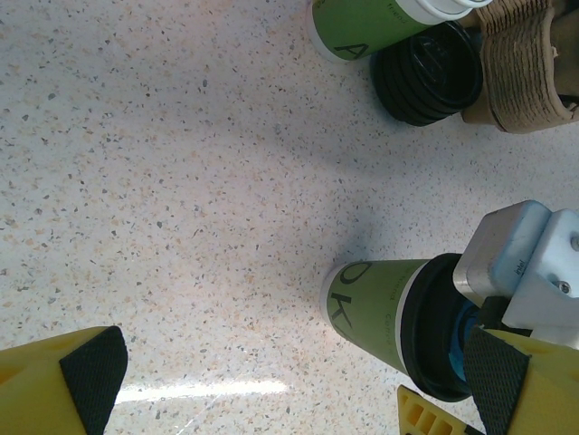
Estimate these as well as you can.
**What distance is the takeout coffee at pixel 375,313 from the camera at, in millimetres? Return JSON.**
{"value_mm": 228}

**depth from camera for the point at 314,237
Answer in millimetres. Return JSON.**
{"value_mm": 294}

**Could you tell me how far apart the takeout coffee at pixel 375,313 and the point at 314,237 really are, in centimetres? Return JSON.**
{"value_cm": 9}

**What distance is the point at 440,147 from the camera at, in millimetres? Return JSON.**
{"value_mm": 379}

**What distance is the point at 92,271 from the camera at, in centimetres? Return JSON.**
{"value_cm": 21}

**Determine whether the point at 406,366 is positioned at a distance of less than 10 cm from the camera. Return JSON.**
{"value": false}

